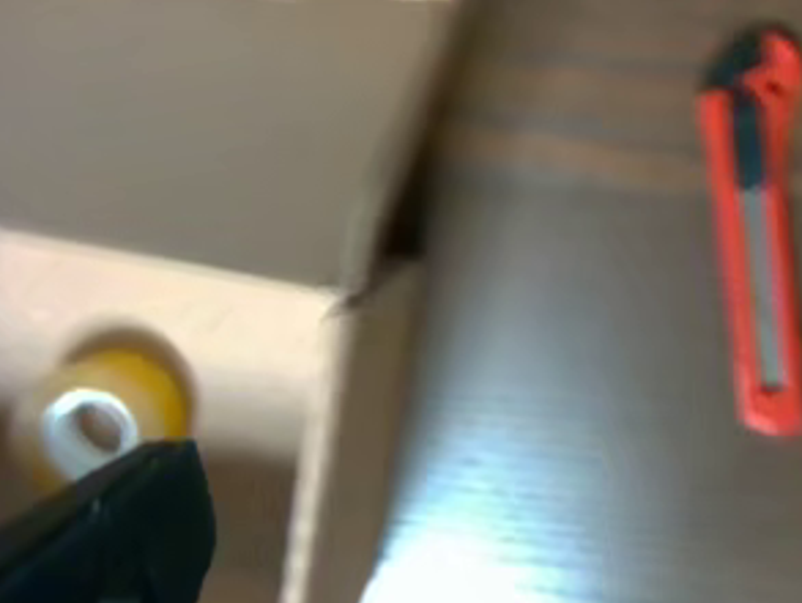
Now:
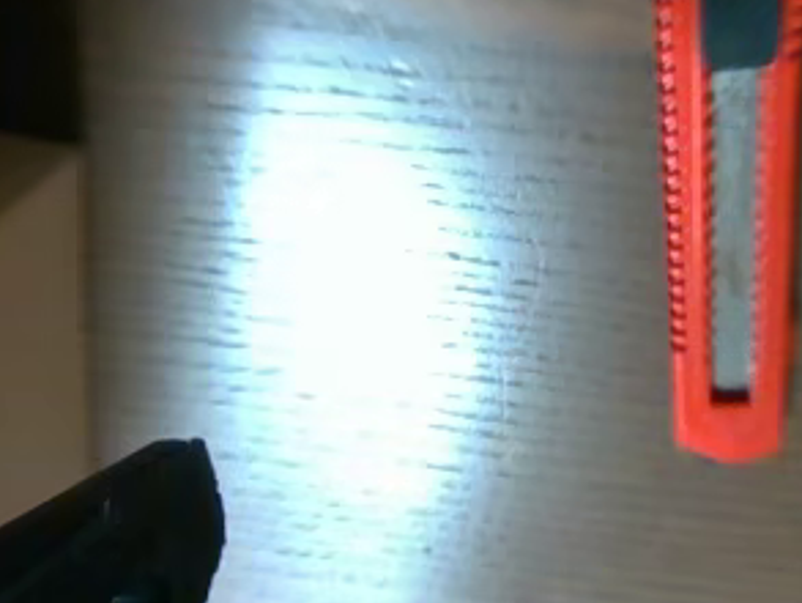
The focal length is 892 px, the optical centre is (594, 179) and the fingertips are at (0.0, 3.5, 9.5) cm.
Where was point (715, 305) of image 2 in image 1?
[757, 330]
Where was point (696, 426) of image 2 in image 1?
[754, 409]
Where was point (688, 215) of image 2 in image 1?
[737, 276]
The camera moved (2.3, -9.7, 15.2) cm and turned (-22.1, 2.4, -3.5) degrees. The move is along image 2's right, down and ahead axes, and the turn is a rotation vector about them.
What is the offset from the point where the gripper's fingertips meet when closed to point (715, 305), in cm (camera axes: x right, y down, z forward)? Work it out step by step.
Same point in image 1: (757, 330)
Lens distortion: small
Corrected for the turn = (757, 330) rotated by (22.1, -2.4, 3.5) degrees = (720, -10)
Parallax in y = -10 - 305 = -315 px
Pixels from centre = -10 - 179 = -189 px
Depth = (focal length · move down - pixels from centre · move ahead) / parallax = (892 · (-9.7) - (-189) · 15.2) / (-315) = (-8652.4 - (-2872.8)) / (-315) = -5779.6 / (-315) = 18.3 cm
Right of the camera = (x - centre x) · depth / focal length = (715 - 594) · 18.3 / 892 = 2.5 cm
Down from the camera = (y - centre y) · depth / focal length = (305 - 179) · 18.3 / 892 = 2.6 cm
Offset = (right, down, depth) - fingertips = (2.5, 2.6, 18.3) - (0.0, 3.5, 9.5) = (2.5, -0.9, 8.8) cm
If I closed now, would that point be between the fingertips? no
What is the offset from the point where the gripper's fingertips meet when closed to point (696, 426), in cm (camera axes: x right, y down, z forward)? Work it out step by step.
Same point in image 1: (754, 409)
Lens distortion: small
Corrected for the turn = (754, 409) rotated by (22.1, -2.4, 3.5) degrees = (708, 67)
Parallax in y = 67 - 426 = -359 px
Pixels from centre = 67 - 179 = -112 px
Depth = (focal length · move down - pixels from centre · move ahead) / parallax = (892 · (-9.7) - (-112) · 15.2) / (-359) = (-8652.4 - (-1702.4)) / (-359) = -6950 / (-359) = 19.4 cm
Right of the camera = (x - centre x) · depth / focal length = (696 - 594) · 19.4 / 892 = 2.2 cm
Down from the camera = (y - centre y) · depth / focal length = (426 - 179) · 19.4 / 892 = 5.4 cm
Offset = (right, down, depth) - fingertips = (2.2, 5.4, 19.4) - (0.0, 3.5, 9.5) = (2.2, 1.9, 9.9) cm
If I closed now, would that point be between the fingertips? no
